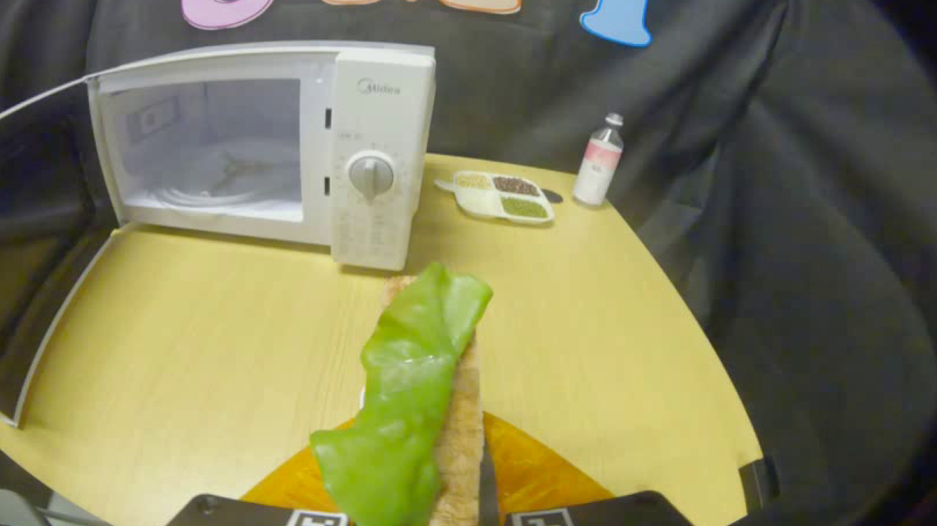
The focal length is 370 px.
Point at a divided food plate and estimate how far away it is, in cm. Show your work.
Location: (495, 197)
Edges: (440, 187), (551, 204)
Span in the image = sqrt((551 - 440)^2 + (204 - 187)^2) = 112 px
True span ≈ 18.7 cm
Distance from the camera = focal length * true span / span in the image = 370 * 18.7 / 112 = 61.8 cm
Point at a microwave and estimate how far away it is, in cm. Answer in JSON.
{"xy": [233, 139], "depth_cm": 47.2}
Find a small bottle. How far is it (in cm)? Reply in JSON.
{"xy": [603, 150], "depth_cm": 55.1}
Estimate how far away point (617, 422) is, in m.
0.278
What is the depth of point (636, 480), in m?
0.225
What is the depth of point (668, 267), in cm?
85.1
